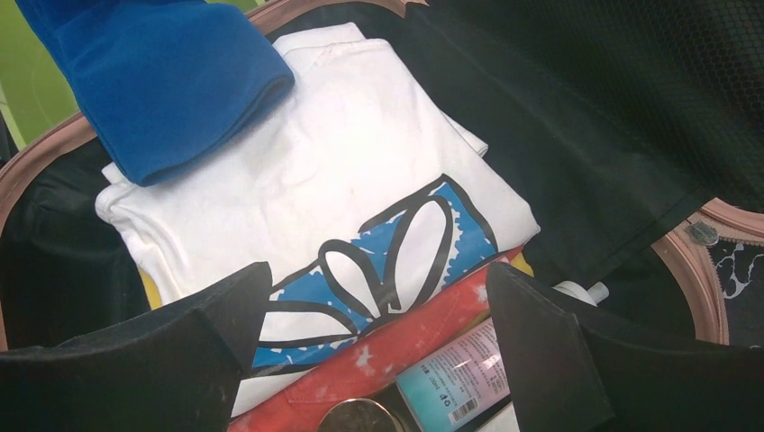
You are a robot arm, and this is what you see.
- Need depth of the blue towel at column 176, row 72 from the camera. I need it in inches. Just the number.
= 11.5
- gripper has to go right for the blue towel at column 176, row 72? (Y/N)
= N.
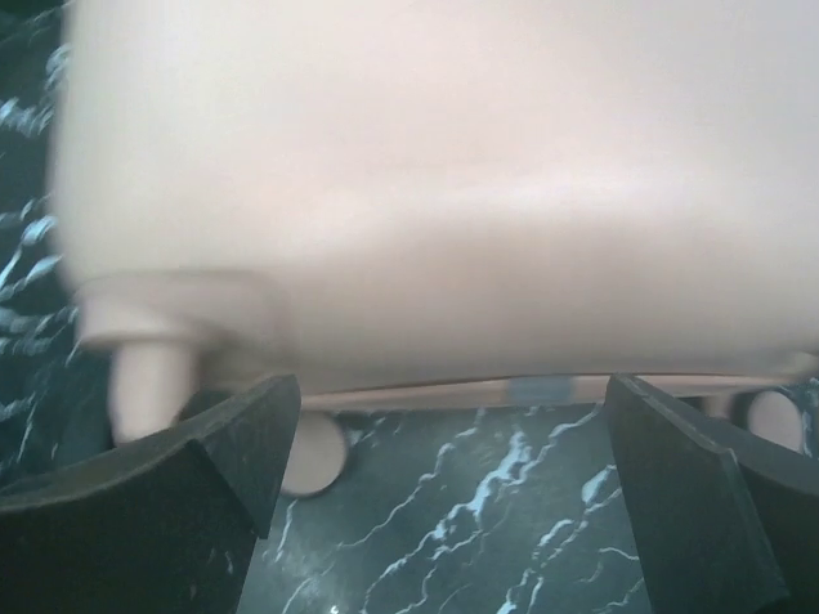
- Need depth of the caster wheel at column 318, row 449 from the camera. I need it in inches. Just the number.
= 12.8
- gripper has to go right for the caster wheel at column 318, row 449? (Y/N)
= N.
